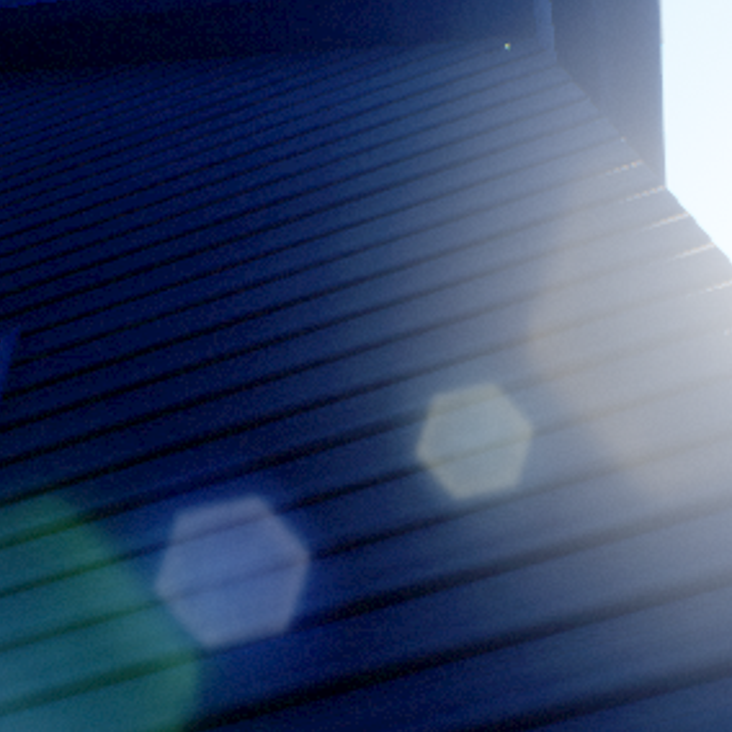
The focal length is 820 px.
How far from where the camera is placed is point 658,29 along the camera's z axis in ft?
11.0

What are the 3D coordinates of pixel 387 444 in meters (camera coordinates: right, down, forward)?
(0.06, 0.20, 1.95)

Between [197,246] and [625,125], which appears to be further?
[625,125]

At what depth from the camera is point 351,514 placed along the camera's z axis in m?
1.81

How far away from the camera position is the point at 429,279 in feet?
8.00

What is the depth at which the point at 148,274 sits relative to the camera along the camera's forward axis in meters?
2.95

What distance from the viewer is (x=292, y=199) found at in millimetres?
3067

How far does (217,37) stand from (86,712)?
3.64 m

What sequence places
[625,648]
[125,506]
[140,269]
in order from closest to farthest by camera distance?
[625,648] < [125,506] < [140,269]

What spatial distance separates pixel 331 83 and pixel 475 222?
4.91ft

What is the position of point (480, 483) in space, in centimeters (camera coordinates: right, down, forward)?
(25, 26, 178)

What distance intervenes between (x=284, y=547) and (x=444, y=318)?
2.67ft

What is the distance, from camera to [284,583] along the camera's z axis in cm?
171

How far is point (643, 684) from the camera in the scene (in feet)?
4.35

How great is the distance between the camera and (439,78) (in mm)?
3501

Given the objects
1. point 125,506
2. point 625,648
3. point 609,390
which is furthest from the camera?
point 125,506

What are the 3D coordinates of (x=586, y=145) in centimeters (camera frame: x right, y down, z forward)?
(71, -68, 277)

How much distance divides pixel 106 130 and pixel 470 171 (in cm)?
211

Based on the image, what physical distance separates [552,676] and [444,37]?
3.04 metres

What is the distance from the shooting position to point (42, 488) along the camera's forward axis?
2198 mm

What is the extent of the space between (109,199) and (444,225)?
1.59 metres

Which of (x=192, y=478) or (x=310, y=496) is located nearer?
(x=310, y=496)

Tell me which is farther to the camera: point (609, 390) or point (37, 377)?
point (37, 377)
